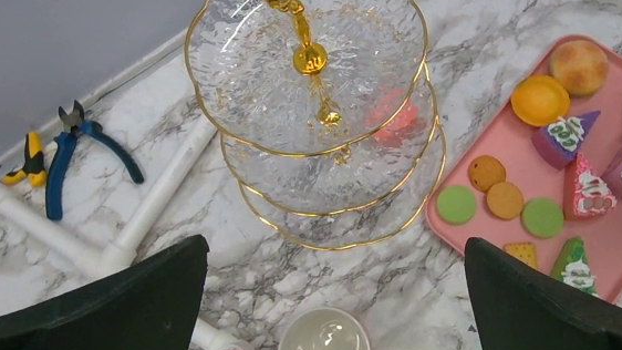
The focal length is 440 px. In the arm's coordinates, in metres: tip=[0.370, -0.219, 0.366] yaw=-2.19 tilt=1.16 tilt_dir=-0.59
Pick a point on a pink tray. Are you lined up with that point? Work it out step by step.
Pink tray: at (620, 238)
Where the gripper would land if it went straight down: (370, 297)
Error right in the picture ≈ 0.276 m
Error up in the picture ≈ 0.061 m
Picture right, in the arm's axes = (cos(yaw), sin(yaw)) = (cos(-2.19), sin(-2.19)) = (-0.580, -0.814)
Picture up, in the arm's axes = (-sin(yaw), cos(yaw)) = (0.814, -0.580)
Move = error right × picture right + error up × picture up = 0.276 × (-0.580, -0.814) + 0.061 × (0.814, -0.580) = (-0.110, -0.260) m
Goal = tip + move = (0.370, -0.219) + (-0.110, -0.260) = (0.260, -0.479) m
Length of the move = √((-0.110)² + (-0.260)²) = 0.282 m
Lined up (within 0.02 m)? 0.282 ≥ 0.02, so no
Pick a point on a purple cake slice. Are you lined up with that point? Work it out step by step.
Purple cake slice: at (558, 141)
Where the gripper would land if it went straight down: (370, 297)
Error right in the picture ≈ 0.208 m
Error up in the picture ≈ 0.162 m
Picture right, in the arm's axes = (cos(yaw), sin(yaw)) = (cos(-2.19), sin(-2.19)) = (-0.580, -0.814)
Picture up, in the arm's axes = (-sin(yaw), cos(yaw)) = (0.814, -0.580)
Move = error right × picture right + error up × picture up = 0.208 × (-0.580, -0.814) + 0.162 × (0.814, -0.580) = (0.011, -0.263) m
Goal = tip + move = (0.370, -0.219) + (0.011, -0.263) = (0.381, -0.482) m
Length of the move = √(0.011² + (-0.263)²) = 0.263 m
Lined up (within 0.02 m)? 0.263 ≥ 0.02, so no
